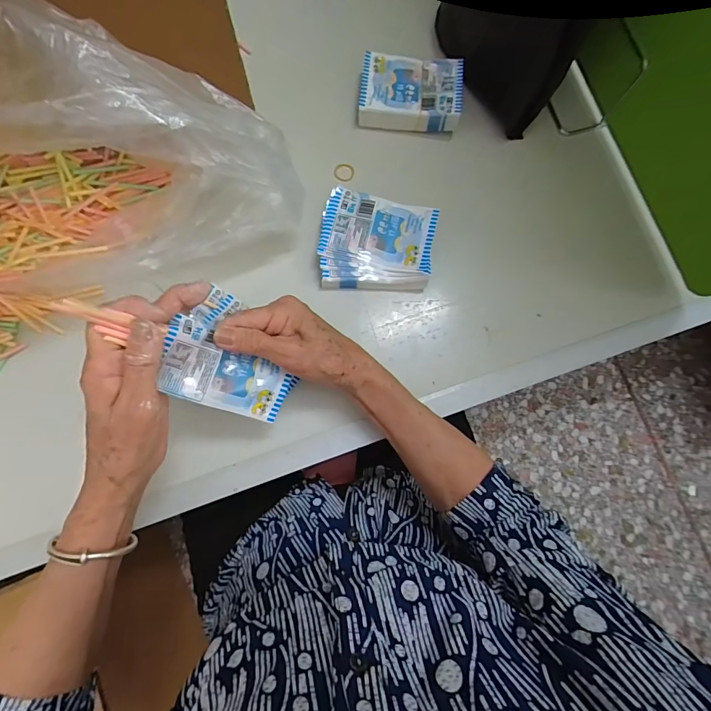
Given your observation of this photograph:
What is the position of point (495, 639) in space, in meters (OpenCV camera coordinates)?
(0.088, 0.180, 0.256)

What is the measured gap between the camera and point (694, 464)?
1108 mm

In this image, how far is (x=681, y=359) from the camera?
3.606 ft

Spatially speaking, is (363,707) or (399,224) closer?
(363,707)

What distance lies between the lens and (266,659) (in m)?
0.263

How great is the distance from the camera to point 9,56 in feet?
0.698

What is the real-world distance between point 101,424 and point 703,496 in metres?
1.447

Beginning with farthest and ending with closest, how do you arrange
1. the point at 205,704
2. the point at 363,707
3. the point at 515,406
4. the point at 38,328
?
the point at 515,406 > the point at 38,328 > the point at 205,704 > the point at 363,707

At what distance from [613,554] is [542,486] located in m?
0.245

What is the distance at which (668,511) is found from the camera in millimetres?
1059

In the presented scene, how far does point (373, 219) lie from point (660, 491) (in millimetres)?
1139

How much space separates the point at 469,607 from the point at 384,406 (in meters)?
0.152

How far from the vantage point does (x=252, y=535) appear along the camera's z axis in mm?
461

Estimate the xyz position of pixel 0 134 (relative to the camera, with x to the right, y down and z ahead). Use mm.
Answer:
(-192, -119, 219)

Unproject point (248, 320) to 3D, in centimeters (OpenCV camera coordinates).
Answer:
(-8.1, -2.7, 30.7)

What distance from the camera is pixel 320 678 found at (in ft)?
0.812

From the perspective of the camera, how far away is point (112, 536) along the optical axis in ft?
0.926

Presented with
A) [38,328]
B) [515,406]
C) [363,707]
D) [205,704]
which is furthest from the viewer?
[515,406]

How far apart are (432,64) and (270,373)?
1.213 feet

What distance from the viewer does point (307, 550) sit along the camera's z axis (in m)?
0.385

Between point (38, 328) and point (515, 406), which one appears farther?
point (515, 406)

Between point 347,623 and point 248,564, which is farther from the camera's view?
point 248,564

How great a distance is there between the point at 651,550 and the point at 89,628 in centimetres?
125.7
